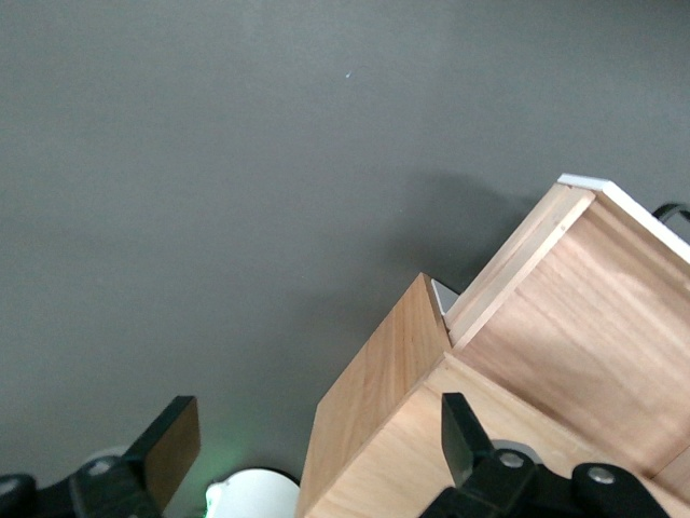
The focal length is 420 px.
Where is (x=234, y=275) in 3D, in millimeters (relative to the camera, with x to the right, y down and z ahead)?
(-155, 16, 567)

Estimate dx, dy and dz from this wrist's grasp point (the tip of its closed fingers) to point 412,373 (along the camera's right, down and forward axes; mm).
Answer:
(69, 39, 218)

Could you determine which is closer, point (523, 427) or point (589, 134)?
point (523, 427)

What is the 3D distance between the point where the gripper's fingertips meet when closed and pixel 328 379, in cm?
46.0

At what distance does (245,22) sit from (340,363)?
17.60 inches

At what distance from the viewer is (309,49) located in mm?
468

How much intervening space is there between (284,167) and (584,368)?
1.336ft

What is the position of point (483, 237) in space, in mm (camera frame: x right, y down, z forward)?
(170, -32, 524)

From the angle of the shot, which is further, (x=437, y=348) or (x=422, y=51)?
(x=422, y=51)

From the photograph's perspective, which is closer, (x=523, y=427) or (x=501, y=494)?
(x=501, y=494)

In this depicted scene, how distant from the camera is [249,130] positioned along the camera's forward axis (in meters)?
0.503

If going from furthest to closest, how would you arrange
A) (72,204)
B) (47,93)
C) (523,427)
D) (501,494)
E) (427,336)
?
(72,204)
(47,93)
(427,336)
(523,427)
(501,494)

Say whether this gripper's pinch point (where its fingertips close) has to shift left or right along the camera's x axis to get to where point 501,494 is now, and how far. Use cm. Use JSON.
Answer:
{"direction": "right", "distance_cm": 4.4}

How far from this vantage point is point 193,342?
0.608 metres

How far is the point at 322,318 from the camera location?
57.8cm

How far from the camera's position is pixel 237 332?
1.958 feet

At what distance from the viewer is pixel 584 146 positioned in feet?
1.573

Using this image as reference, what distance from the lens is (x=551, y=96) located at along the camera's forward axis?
1.527 feet

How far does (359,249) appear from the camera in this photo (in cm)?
54.2

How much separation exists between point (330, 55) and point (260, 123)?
112 millimetres

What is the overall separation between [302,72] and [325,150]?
0.090 m

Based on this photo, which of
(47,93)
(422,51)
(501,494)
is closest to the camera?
(501,494)

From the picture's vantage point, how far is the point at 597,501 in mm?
89

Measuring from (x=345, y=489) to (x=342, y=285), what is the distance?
0.248 m

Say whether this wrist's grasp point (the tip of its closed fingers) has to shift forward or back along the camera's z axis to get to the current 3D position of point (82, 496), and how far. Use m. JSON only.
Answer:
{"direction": "back", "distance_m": 0.070}

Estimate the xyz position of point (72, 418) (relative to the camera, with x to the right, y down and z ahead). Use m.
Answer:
(-0.449, 0.251, 0.674)

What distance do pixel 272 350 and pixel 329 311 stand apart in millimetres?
106
